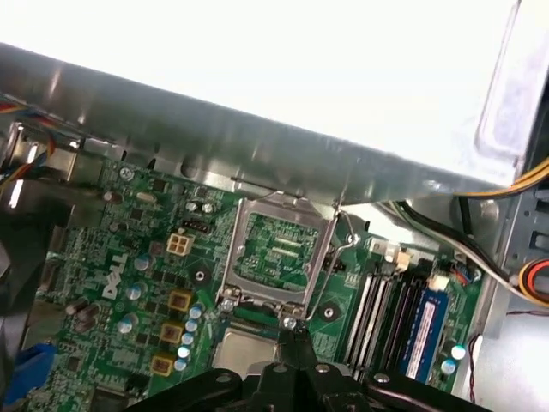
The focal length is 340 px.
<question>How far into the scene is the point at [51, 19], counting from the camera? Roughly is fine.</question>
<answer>5 cm</answer>
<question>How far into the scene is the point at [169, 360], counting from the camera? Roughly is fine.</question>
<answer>18 cm</answer>
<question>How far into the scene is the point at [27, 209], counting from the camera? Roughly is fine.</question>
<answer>16 cm</answer>
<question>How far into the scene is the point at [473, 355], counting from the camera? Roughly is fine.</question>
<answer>20 cm</answer>
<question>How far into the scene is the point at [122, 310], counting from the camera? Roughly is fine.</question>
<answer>19 cm</answer>
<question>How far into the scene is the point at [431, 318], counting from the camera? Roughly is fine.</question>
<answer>17 cm</answer>
